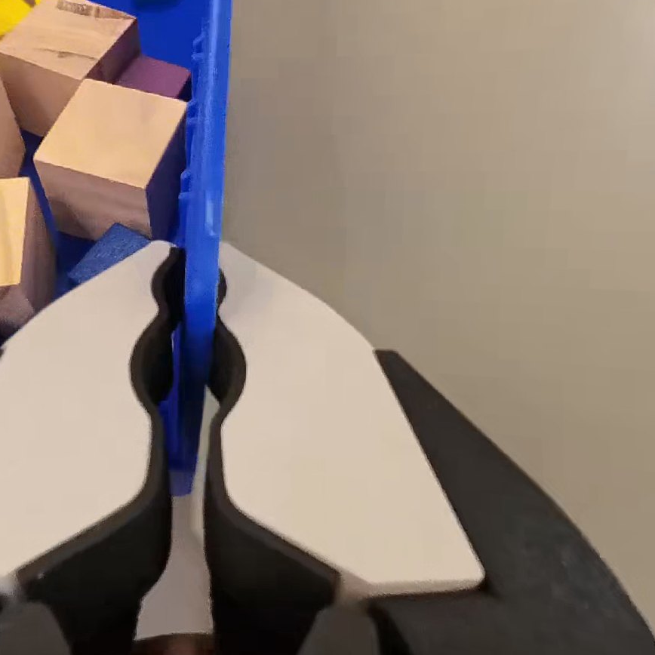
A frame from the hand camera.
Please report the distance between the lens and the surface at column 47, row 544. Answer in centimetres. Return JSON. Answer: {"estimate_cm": 6.2}
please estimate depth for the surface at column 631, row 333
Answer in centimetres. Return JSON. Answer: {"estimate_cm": 26.9}
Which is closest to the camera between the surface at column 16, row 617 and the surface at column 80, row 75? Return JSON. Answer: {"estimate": "surface at column 16, row 617"}
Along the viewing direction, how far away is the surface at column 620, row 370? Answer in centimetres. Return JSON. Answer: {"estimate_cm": 25.9}
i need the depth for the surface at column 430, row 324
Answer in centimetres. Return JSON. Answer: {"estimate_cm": 25.9}
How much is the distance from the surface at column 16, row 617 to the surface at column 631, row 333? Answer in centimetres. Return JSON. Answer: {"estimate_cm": 25.7}
